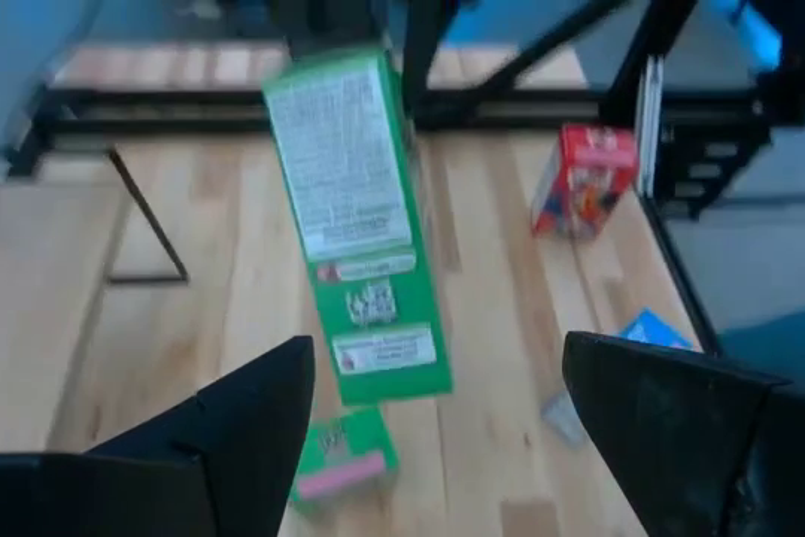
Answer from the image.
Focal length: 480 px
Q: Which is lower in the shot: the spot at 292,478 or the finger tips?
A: the spot at 292,478
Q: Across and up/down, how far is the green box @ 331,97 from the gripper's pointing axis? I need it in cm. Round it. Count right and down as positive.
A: [-3, -6]
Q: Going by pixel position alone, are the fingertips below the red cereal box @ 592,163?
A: yep
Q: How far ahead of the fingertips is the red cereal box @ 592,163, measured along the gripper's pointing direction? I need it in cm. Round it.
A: 37
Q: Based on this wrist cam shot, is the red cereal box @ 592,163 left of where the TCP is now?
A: nope
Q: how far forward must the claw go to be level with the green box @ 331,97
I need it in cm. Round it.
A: 6
